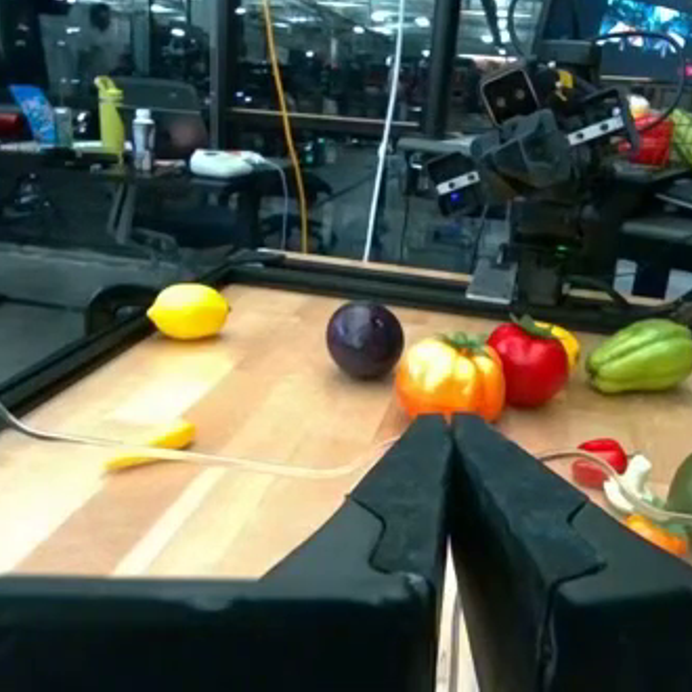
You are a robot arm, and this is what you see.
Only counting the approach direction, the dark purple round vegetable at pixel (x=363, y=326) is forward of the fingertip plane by 0.420 m.
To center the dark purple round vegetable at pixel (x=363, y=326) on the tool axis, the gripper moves 0.033 m left and 0.135 m down.
